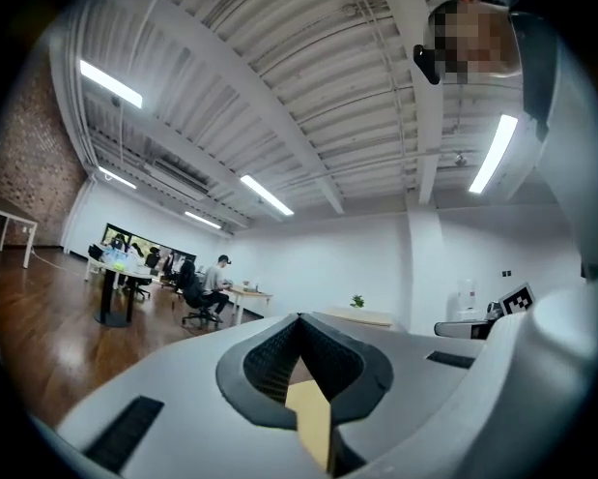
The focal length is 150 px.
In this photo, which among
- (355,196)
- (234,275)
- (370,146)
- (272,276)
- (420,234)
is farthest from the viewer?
(234,275)

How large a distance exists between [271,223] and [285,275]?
1.78 metres

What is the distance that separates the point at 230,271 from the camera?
16.637ft

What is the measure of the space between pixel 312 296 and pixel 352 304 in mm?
1160

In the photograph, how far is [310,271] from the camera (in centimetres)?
333.6

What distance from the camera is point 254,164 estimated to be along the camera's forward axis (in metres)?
2.53

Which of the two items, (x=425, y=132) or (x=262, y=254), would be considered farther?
(x=262, y=254)

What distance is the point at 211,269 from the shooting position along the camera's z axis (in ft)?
8.40

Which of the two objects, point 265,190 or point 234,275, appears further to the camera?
point 234,275

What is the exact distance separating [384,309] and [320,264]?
159.7cm

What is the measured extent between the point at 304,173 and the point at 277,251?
2.29 metres

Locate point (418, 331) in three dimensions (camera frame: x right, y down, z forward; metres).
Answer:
(1.904, 1.497, 1.713)

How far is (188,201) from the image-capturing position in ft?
13.04

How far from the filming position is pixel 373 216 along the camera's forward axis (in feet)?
9.42

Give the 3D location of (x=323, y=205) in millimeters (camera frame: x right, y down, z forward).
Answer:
(609, -858, 3598)

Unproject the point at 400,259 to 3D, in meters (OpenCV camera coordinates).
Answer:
(1.869, 0.386, 2.356)

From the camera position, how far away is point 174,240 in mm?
4369

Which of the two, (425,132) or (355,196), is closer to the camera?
(425,132)

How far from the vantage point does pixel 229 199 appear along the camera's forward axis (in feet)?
13.23

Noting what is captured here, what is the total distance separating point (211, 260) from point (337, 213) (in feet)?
17.56

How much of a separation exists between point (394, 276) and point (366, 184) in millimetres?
1819

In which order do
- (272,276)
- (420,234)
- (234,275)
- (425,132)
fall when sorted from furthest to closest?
(234,275) → (272,276) → (420,234) → (425,132)

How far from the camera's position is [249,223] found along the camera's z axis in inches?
207.00
